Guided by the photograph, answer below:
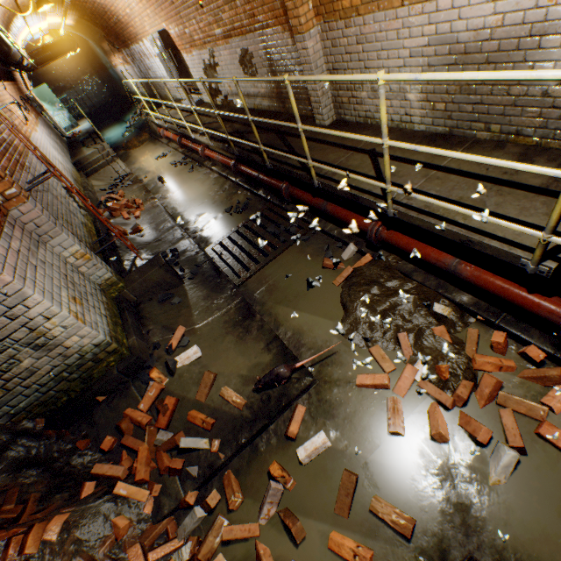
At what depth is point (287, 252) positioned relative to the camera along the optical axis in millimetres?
4594

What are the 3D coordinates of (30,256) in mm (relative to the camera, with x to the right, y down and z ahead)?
(-2516, -242, 2820)

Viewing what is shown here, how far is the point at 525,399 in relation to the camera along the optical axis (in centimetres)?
235

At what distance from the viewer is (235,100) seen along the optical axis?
7.25 meters

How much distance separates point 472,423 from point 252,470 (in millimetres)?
2015

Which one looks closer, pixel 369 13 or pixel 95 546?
pixel 95 546

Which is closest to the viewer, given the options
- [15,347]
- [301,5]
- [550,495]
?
[550,495]

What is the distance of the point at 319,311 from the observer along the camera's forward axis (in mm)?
3650

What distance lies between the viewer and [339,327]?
84 cm

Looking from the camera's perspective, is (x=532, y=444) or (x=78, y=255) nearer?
(x=532, y=444)

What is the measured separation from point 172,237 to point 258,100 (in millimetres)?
3682

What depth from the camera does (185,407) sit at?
3186mm

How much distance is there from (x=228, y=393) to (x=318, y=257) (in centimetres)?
230

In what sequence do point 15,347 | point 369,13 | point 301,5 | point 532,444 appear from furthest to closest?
point 301,5 > point 369,13 > point 15,347 > point 532,444

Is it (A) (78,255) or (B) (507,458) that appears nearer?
(B) (507,458)

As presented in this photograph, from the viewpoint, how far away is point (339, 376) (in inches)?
119

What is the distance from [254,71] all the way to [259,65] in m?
0.26

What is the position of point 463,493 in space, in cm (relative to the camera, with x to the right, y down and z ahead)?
(140, 164, 215)

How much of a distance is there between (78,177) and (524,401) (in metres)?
11.6

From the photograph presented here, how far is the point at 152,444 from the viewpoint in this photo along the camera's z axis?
2998 mm

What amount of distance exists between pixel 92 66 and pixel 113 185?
57.6 ft

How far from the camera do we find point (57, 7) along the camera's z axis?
10656mm

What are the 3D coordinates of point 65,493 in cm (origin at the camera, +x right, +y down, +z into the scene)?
(-200, 198, 260)
